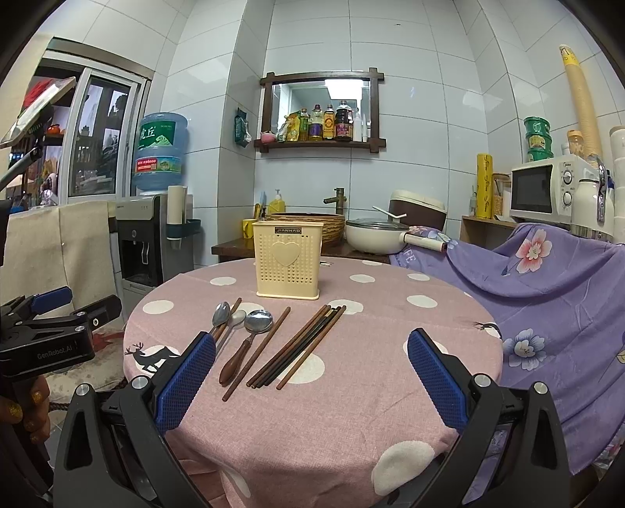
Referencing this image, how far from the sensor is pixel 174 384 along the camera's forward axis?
0.068m

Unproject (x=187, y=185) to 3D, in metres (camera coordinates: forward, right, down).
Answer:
(1.073, -0.643, -0.399)

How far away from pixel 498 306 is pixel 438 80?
1.384m

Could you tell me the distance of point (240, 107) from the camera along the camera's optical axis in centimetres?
108.3

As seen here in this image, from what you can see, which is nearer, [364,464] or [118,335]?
[364,464]

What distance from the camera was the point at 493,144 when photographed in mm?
1001

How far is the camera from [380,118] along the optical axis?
1179mm

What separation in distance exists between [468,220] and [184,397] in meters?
1.509

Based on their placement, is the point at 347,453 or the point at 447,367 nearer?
the point at 447,367

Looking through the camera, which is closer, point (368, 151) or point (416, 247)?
point (416, 247)

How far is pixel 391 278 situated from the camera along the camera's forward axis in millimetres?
651

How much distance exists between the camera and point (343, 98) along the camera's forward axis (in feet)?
3.946

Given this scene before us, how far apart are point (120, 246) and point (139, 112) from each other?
75.7 centimetres

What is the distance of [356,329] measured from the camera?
1.227ft

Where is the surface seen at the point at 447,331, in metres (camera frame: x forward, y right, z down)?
(0.354, 0.231, 0.116)

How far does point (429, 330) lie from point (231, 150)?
1.194 meters

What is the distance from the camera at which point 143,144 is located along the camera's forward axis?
802mm

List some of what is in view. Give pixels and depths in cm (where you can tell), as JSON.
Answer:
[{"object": "water dispenser", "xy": [146, 238]}, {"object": "wooden wall shelf", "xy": [320, 143], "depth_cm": 122.0}, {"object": "round table", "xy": [312, 410], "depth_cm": 20.6}, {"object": "microwave", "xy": [546, 190]}, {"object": "tap", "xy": [336, 200], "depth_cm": 125.2}, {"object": "rice cooker", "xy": [419, 207], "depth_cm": 103.5}]
